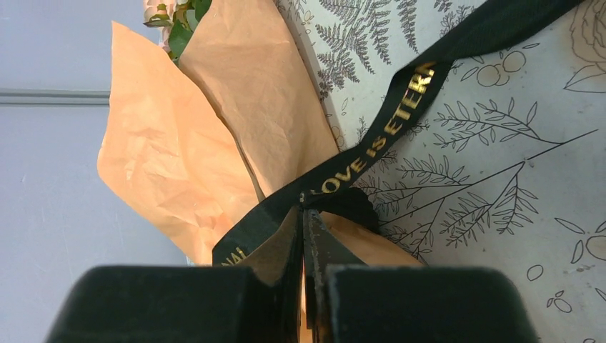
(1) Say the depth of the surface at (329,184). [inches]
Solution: about 6.7 in
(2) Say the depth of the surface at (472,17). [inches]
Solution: about 5.1 in
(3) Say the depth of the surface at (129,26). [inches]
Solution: about 24.3 in
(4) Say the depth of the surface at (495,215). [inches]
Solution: about 5.3 in
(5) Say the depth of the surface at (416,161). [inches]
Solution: about 6.5 in
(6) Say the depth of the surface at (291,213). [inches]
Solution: about 5.2 in
